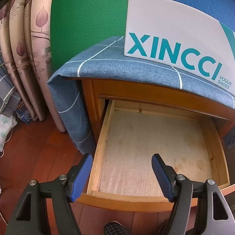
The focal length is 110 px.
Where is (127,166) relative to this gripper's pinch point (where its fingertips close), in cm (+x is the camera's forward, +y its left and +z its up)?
(13.7, -1.9, -8.4)

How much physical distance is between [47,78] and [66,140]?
374mm

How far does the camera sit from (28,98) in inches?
21.41

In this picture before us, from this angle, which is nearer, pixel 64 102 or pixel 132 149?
pixel 64 102

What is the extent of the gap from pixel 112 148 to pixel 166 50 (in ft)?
0.871

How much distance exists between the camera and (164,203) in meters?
0.108

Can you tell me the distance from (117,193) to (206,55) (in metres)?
0.335

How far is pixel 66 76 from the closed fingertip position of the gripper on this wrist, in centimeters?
12.2

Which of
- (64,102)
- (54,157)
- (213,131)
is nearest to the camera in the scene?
(64,102)

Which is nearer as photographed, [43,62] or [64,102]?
[64,102]

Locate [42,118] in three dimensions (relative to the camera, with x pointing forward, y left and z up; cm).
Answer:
(67.2, 54.6, 0.3)

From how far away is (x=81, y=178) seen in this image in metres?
0.079

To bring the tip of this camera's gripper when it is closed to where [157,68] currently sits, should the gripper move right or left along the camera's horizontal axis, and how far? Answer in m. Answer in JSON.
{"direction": "right", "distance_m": 0.047}

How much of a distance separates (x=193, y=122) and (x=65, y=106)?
44.2 centimetres

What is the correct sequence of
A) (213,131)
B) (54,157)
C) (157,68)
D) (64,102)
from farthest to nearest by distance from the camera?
(54,157) → (213,131) → (64,102) → (157,68)

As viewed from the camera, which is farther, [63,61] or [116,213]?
[63,61]

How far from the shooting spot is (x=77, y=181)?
6.9 centimetres

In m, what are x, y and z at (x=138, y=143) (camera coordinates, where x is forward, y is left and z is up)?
(0.313, -0.063, -0.075)

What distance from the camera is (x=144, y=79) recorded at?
12.6 centimetres

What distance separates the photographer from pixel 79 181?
7.3cm

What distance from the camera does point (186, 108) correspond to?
7.46 inches

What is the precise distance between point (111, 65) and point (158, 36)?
91 mm

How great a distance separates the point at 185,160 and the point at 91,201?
291mm

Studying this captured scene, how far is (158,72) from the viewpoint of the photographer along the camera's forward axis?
0.126 m

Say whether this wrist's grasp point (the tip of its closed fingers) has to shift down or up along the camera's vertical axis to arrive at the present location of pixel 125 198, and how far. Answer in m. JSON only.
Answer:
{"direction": "down", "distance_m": 0.104}

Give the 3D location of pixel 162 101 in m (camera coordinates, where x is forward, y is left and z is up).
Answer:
(0.200, -0.086, 0.032)

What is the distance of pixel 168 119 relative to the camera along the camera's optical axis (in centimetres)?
37.6
